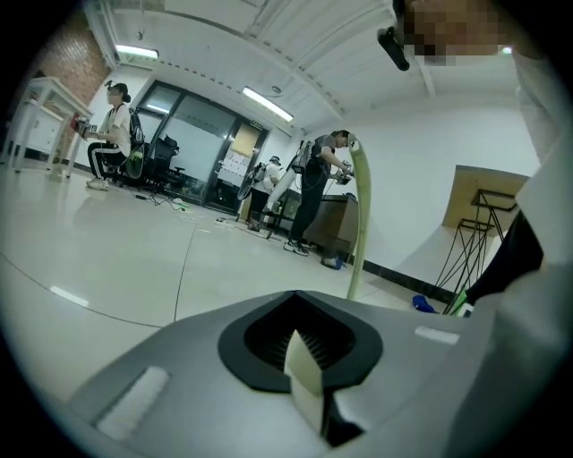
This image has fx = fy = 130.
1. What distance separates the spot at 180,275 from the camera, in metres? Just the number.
0.320
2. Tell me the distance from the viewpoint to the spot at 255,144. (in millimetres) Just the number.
3252
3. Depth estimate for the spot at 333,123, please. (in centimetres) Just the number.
249.1
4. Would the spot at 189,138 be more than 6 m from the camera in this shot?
nope
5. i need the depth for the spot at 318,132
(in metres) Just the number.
2.851
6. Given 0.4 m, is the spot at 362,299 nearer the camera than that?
nope
